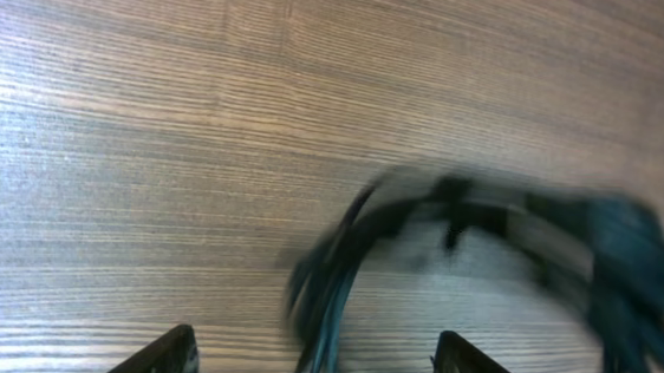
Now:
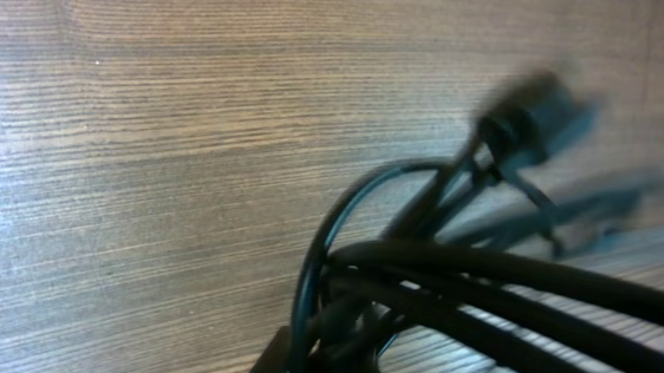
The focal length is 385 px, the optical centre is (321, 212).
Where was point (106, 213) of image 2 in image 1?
[271, 188]
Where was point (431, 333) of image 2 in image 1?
hidden
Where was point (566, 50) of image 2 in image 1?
[640, 144]
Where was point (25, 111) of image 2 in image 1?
[240, 98]
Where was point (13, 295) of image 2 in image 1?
[190, 234]
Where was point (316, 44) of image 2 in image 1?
[452, 96]
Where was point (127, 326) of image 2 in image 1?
[260, 281]
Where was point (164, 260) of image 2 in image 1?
[301, 236]
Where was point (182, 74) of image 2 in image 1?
[353, 97]
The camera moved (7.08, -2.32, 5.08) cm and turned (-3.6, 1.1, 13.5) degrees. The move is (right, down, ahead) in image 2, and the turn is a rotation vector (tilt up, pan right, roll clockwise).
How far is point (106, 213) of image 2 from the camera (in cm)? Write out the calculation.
Same point in image 1: (271, 188)
Lens distortion: small
Corrected for the turn = (271, 188) rotated by (3.6, -1.1, -13.5) degrees = (256, 177)
Shift in x = 256 - 106 = 150 px
Pixels from centre = 256 - 321 = -65 px
Depth = (focal length · move right - pixels from centre · move ahead) / shift = (385 · 7.08 - (-65) · 5.08) / 150 = (2725.8 - (-330.2)) / 150 = 3056 / 150 = 20.4 cm
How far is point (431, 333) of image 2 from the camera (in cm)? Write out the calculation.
Same point in image 1: hidden, so can't triangulate
Estimated depth ≈ 28.4 cm
